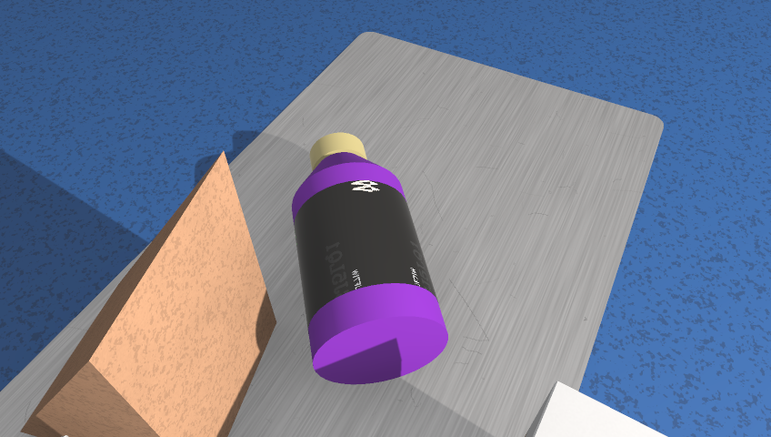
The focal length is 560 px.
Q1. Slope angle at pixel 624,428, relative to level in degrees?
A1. ~0°

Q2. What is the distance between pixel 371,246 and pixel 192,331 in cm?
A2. ~7.7 centimeters

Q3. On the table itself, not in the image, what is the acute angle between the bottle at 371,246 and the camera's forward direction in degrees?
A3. ~12°

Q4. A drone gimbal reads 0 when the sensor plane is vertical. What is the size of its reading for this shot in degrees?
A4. ~50°

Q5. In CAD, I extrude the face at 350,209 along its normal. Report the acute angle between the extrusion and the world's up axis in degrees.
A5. ~5°

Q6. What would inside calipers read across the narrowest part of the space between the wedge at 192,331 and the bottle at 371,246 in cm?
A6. ~1.5 centimeters

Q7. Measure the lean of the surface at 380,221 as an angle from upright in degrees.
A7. ~70°

